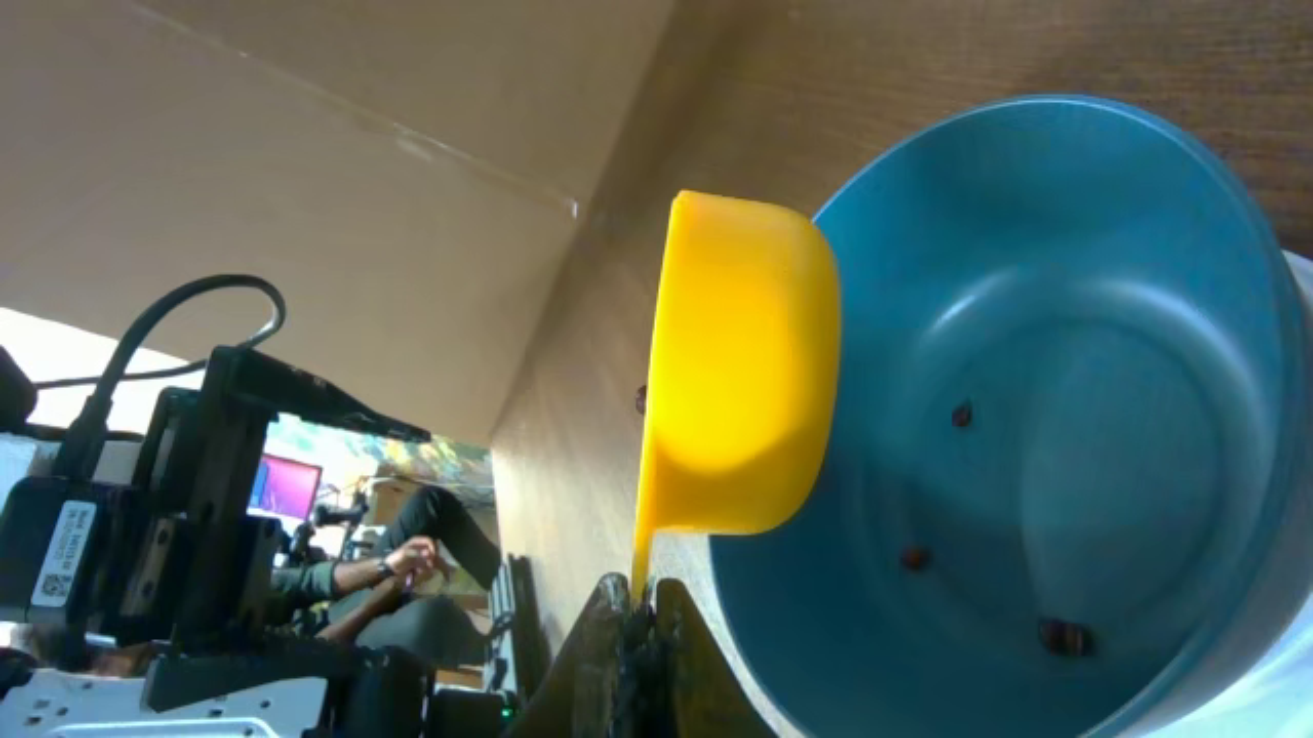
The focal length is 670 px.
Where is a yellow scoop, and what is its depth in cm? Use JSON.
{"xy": [745, 331], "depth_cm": 9.9}
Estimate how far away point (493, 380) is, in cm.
102.9
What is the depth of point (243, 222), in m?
0.846
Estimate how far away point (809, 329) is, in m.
0.102
